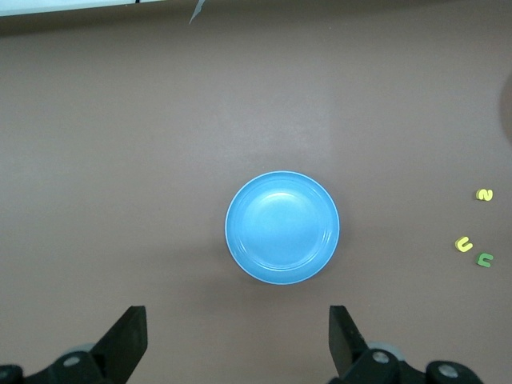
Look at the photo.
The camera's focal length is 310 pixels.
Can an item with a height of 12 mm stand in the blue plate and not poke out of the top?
yes
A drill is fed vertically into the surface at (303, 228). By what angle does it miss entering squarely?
about 1 degree
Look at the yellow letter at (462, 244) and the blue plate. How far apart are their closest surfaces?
about 217 mm
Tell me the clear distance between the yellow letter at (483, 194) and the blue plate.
about 255 mm
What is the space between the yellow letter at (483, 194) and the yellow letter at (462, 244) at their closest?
about 70 mm
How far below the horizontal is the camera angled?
about 88 degrees
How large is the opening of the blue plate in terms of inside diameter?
about 184 mm
